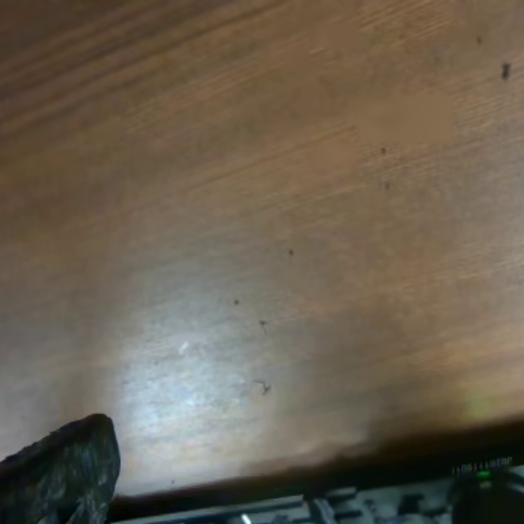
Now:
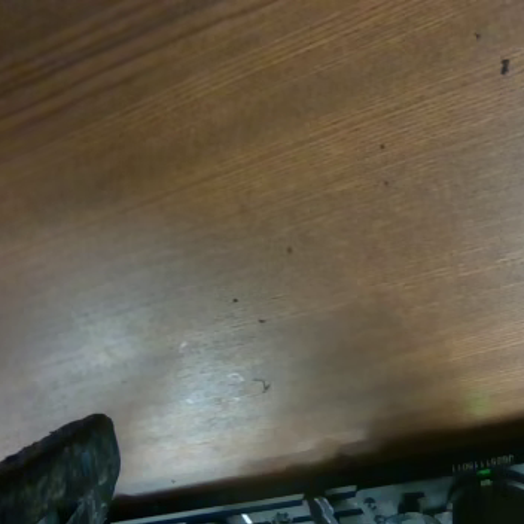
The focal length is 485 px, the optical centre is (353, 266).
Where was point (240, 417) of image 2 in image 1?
[240, 419]
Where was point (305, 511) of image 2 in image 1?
[305, 512]
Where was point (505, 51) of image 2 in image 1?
[506, 56]
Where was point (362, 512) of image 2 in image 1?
[362, 514]
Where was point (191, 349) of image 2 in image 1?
[192, 350]
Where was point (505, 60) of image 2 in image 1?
[506, 64]
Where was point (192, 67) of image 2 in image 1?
[195, 70]
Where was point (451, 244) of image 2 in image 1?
[452, 247]
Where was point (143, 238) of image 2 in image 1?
[145, 240]
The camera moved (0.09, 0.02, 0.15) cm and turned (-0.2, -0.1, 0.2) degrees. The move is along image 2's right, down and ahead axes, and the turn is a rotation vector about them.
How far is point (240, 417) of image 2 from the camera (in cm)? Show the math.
In image 1: (240, 419)
Lens distortion: small
Corrected for the turn = (240, 419) rotated by (0.2, 0.1, -0.2) degrees = (242, 417)
Shift in x = 242 - 240 = 2 px, too small to triangulate
Depth by eye ~ 38.5 cm
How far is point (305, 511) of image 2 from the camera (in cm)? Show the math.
In image 1: (305, 512)
Lens distortion: small
Corrected for the turn = (305, 512) rotated by (0.2, 0.1, -0.2) degrees = (307, 510)
Shift in x = 307 - 305 = 2 px, too small to triangulate
Depth by eye ~ 39.4 cm
